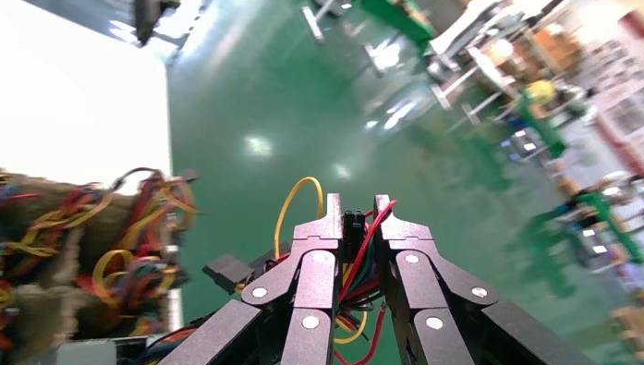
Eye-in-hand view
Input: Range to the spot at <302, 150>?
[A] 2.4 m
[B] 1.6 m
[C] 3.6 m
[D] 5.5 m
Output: A
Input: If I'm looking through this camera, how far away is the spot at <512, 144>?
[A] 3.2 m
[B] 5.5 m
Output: B
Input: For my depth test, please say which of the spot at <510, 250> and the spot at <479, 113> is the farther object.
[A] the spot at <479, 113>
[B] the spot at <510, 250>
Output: A
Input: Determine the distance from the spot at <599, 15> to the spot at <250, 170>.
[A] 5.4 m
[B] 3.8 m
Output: A
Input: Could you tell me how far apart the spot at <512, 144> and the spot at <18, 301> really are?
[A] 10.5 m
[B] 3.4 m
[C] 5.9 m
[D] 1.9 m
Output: C
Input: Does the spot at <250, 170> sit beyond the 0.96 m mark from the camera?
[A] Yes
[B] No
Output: A
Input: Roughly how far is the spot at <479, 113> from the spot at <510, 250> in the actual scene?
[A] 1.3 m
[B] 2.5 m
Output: B
